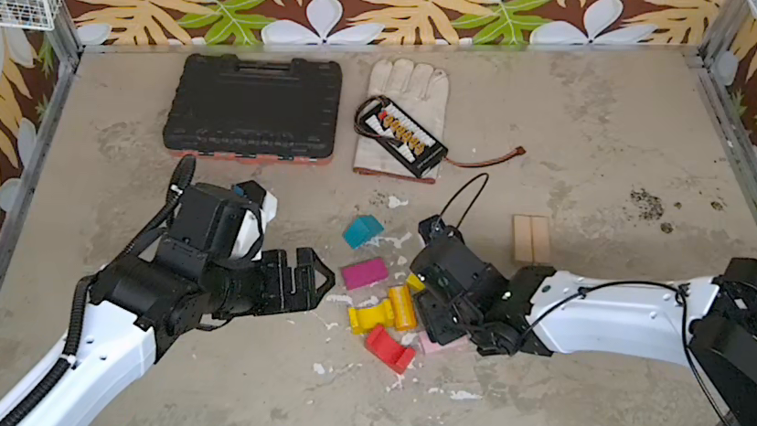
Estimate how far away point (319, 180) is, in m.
1.050
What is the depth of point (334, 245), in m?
0.983
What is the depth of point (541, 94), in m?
1.168
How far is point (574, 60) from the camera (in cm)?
122.1
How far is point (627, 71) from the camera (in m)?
1.207
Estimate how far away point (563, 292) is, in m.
0.623
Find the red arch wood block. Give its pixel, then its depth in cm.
(378, 341), 87.3 cm
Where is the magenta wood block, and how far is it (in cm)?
(372, 271), 95.3 cm
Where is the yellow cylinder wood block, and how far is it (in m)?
(359, 318), 0.890 m
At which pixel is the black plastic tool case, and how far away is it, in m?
(230, 107), 1.091 m
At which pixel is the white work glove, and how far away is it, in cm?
(421, 91), 115.1 cm
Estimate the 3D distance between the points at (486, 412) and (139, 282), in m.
0.497
